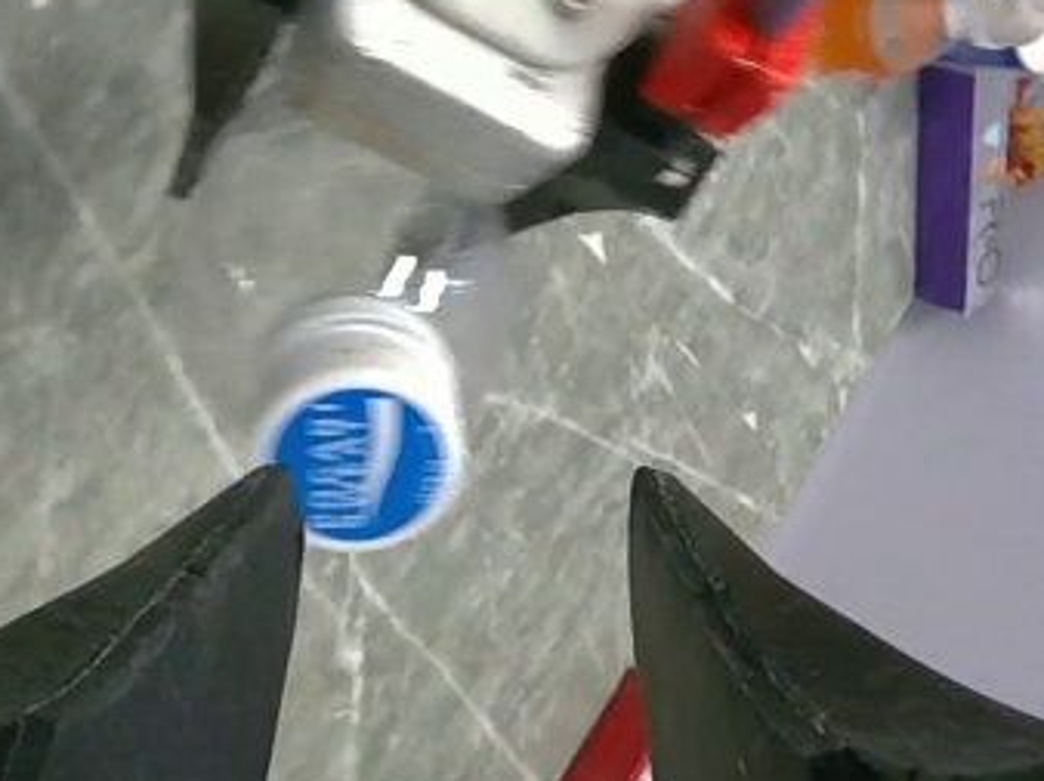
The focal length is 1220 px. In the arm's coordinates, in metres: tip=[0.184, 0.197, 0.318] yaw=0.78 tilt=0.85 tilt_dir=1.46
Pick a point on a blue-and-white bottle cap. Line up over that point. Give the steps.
Blue-and-white bottle cap: at (359, 378)
Spot straight below the gripper: (355, 437)
Error right in the image ≈ 0.001 m
Error up in the image ≈ 0.008 m
Image right, in the arm's axes = (cos(yaw), sin(yaw)) = (cos(0.78), sin(0.78)) = (0.711, 0.703)
Image up, in the arm's axes = (-sin(yaw), cos(yaw)) = (-0.703, 0.711)
Move = error right × image right + error up × image up = 0.001 × (0.711, 0.703) + 0.008 × (-0.703, 0.711) = (-0.005, 0.006) m
Target = tip + move = (0.184, 0.197) + (-0.005, 0.006) = (0.179, 0.203) m
Length of the move = √((-0.005)² + 0.006²) = 0.008 m
Already lined up (within 0.02 m)? 0.008 < 0.02, so yes
